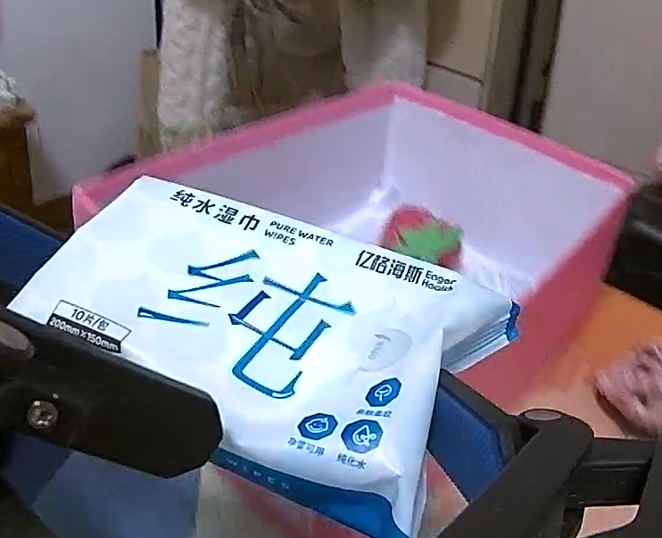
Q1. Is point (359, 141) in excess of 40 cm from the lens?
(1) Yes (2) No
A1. 1

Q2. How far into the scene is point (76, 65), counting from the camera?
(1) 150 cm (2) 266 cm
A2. 1

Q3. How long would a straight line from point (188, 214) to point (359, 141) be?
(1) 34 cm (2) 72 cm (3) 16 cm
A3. 1

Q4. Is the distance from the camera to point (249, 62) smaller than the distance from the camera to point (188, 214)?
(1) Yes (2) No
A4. 2

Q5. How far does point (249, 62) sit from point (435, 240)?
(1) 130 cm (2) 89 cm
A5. 1

